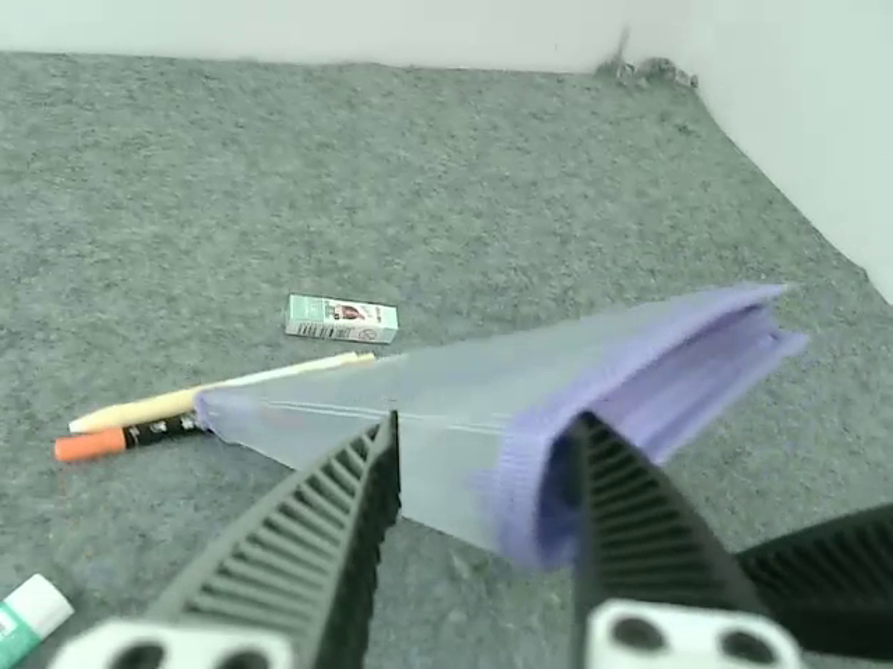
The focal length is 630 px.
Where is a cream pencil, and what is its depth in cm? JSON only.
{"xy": [155, 407], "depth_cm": 28.4}
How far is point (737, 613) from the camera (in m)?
0.076
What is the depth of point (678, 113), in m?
0.671
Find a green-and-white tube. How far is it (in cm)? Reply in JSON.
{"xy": [28, 613], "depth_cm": 21.1}
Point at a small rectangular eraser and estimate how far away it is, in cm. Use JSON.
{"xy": [341, 319], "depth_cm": 33.8}
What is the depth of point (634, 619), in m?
0.073
